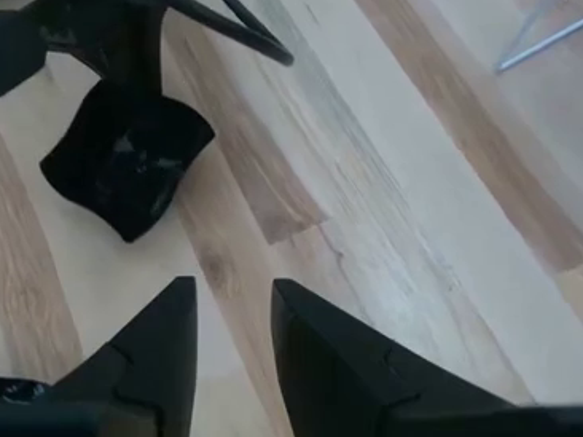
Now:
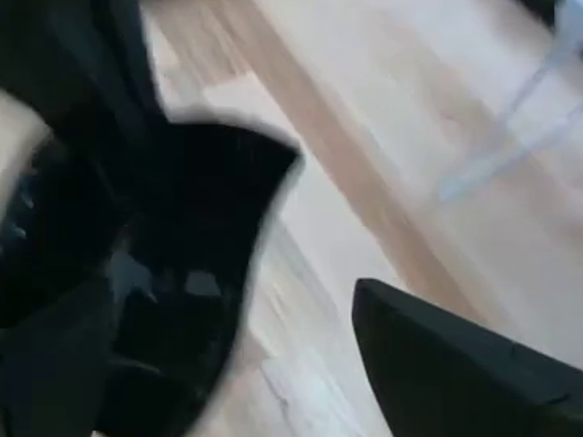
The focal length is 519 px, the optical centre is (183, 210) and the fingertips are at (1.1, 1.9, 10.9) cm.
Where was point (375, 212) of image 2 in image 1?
[434, 84]
